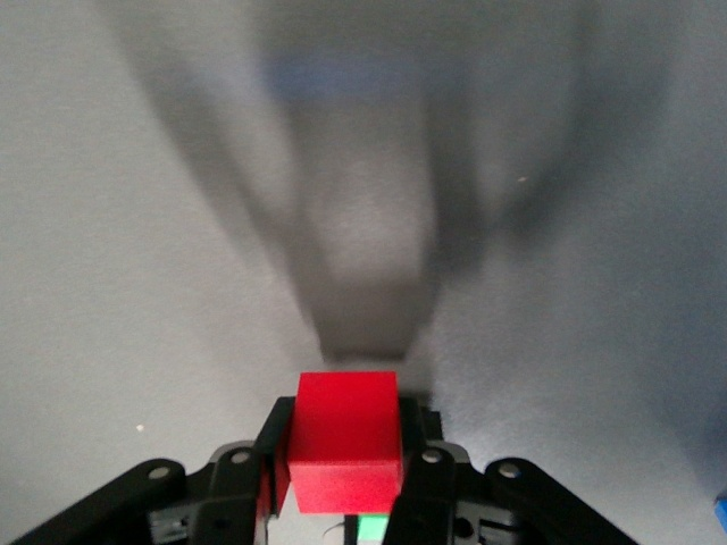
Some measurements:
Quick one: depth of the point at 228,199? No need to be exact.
5in

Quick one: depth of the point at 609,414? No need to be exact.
8in

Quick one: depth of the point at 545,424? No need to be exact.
8in

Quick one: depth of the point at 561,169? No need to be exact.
5in

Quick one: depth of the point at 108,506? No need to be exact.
4in

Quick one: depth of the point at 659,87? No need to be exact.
5in

